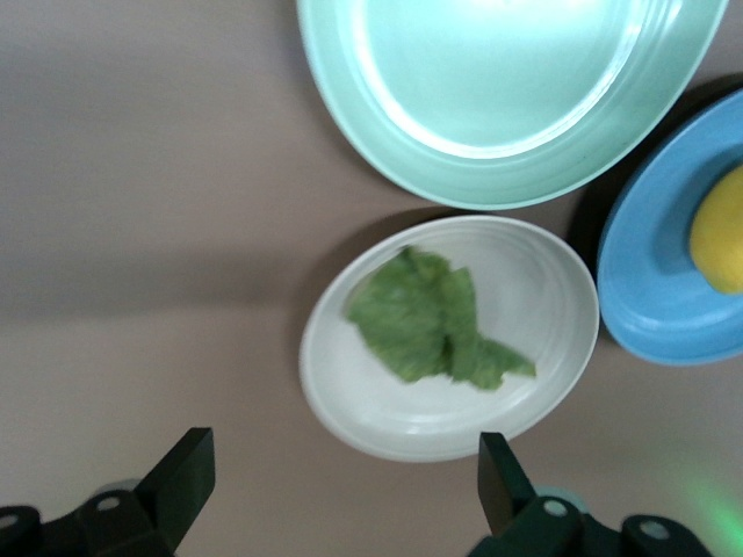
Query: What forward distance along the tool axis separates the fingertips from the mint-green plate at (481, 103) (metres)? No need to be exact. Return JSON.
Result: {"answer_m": 0.09}
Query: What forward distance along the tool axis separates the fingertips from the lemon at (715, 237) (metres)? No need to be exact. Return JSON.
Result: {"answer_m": 0.12}
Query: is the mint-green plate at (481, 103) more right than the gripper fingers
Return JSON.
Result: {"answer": true}
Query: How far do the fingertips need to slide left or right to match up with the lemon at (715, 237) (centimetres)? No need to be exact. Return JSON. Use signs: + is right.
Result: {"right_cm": 22}
